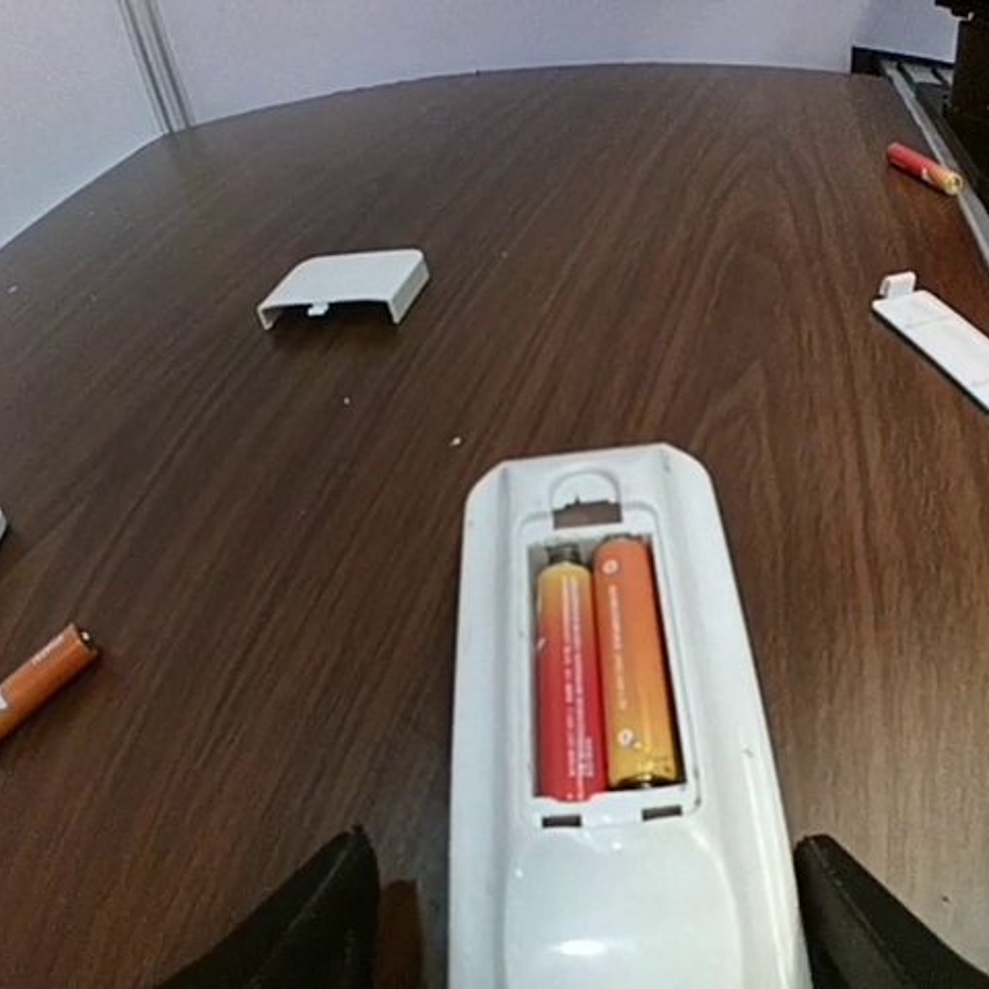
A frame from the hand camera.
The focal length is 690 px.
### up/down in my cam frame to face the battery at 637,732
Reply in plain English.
Shift up.

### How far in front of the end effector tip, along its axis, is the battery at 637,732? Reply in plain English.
The battery at 637,732 is 1.1 centimetres ahead.

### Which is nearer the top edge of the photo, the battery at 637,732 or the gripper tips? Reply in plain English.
The battery at 637,732 is closer to the top edge than the gripper tips.

